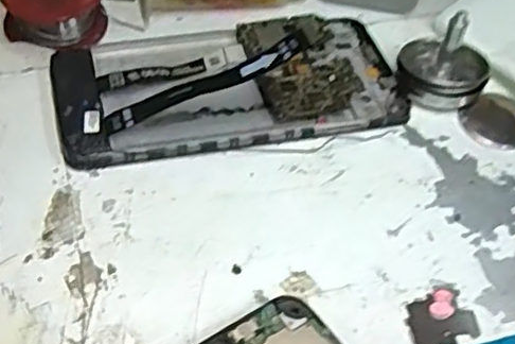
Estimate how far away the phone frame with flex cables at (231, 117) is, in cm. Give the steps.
Endpoints: (54, 113), (389, 64)
True size ≈ 15.2 cm
Size in pixels = sqrt((389 - 54)^2 + (113 - 64)^2) = 339 px
Focal length ≈ 680 px
Depth = focal length * true size / size in pixels = 680 * 15.2 / 339 = 30.5 cm
